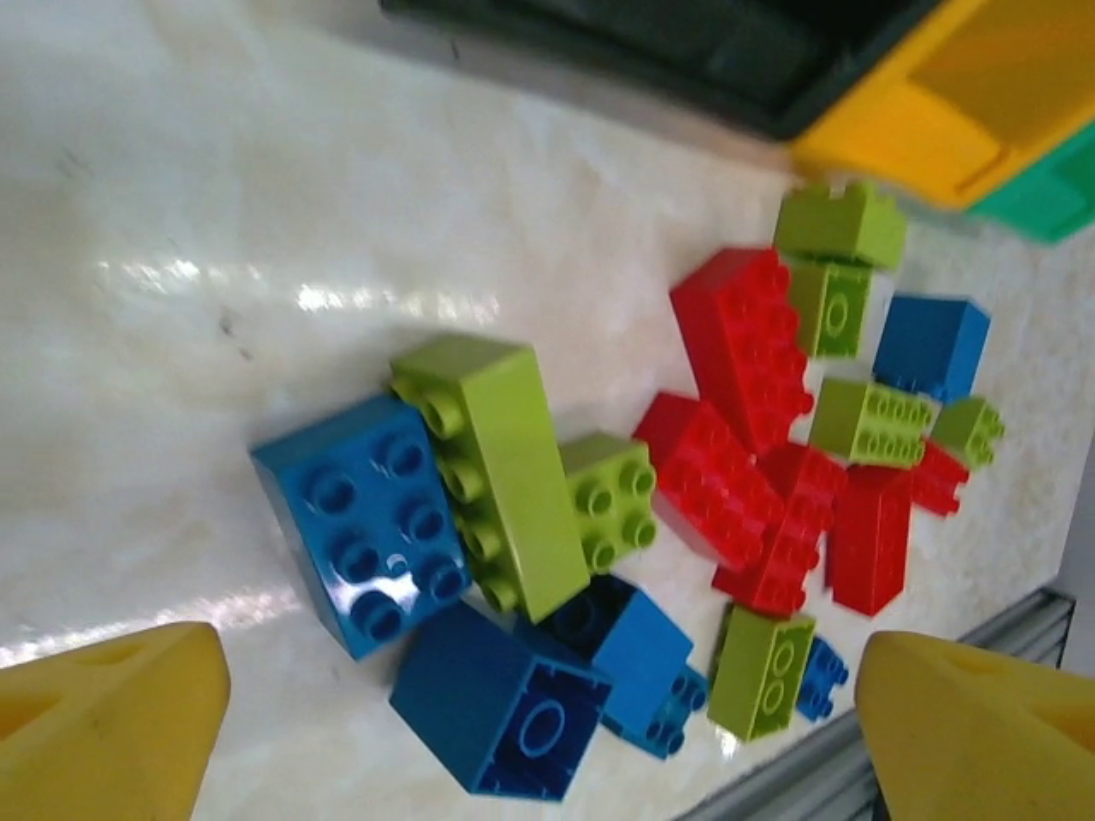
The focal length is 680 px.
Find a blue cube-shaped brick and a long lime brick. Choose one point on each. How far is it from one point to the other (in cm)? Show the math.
Blue cube-shaped brick: pixel (351, 483), depth ≈ 13.2 cm
Long lime brick: pixel (476, 389), depth ≈ 13.6 cm
Offset in the image plane ≈ 3.0 cm
Depth offset = 13.6 - 13.2 = 0.4 cm
Straight-line distance = sqrt(offset in the image plane^2 + depth offset^2) = sqrt(3.0^2 + 0.4^2) = 3.0 cm
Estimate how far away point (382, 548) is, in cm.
14.3
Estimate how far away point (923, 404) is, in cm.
29.7
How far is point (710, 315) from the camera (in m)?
0.204
